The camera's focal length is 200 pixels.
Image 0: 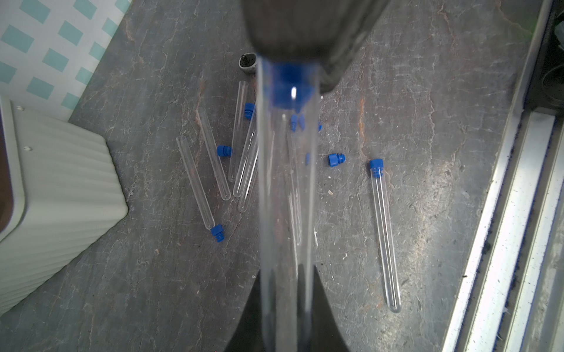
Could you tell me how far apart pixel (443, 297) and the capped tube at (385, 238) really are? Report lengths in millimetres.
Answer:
About 77 mm apart.
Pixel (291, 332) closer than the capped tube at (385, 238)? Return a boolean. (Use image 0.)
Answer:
True
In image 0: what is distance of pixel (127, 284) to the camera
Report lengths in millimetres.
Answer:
Somewhere near 302 mm.
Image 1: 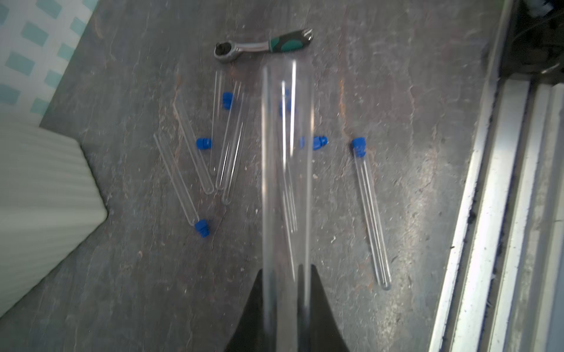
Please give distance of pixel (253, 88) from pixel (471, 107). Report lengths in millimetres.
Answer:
Looks like 276 mm.
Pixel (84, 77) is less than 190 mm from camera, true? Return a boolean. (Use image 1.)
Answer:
False
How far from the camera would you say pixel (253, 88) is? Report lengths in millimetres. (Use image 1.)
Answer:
Maybe 295 mm.
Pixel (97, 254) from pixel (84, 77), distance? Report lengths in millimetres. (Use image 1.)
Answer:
I get 318 mm.
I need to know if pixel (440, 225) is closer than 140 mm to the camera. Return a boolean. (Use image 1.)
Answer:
False
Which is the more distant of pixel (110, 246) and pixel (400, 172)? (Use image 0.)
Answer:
It would be pixel (110, 246).
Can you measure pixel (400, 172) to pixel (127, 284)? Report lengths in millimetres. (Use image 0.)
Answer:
Around 421 mm.
